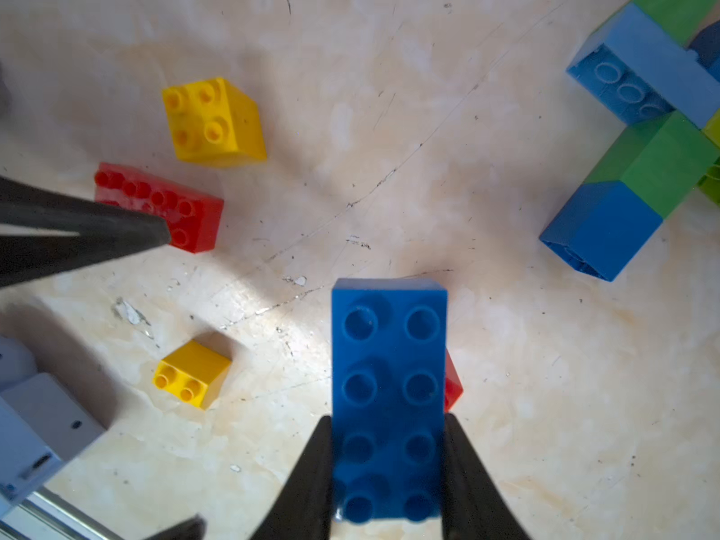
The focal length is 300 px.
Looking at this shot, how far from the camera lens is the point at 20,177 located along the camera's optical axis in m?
0.20

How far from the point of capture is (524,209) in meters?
0.18

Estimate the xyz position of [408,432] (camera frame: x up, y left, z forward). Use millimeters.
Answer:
(-41, -14, 83)

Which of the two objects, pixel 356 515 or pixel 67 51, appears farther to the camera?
pixel 67 51

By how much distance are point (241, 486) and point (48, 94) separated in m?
0.27

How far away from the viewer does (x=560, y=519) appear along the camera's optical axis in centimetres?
21.4

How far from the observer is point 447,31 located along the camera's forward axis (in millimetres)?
166

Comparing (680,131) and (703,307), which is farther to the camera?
(703,307)

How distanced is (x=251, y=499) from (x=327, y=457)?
20.1cm

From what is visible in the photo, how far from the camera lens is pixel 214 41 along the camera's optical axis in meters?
0.18

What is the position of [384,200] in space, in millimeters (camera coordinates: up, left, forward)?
(40, -16, 185)

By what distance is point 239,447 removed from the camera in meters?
0.22

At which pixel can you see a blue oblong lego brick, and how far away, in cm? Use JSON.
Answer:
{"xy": [389, 397], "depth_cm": 8.2}

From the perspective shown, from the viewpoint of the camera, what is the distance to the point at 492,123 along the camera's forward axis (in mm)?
172

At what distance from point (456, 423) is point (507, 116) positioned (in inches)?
6.34

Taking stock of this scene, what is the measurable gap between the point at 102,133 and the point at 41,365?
157 millimetres

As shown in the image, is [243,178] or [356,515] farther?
[243,178]

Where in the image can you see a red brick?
(453,386)

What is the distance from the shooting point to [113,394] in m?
0.23
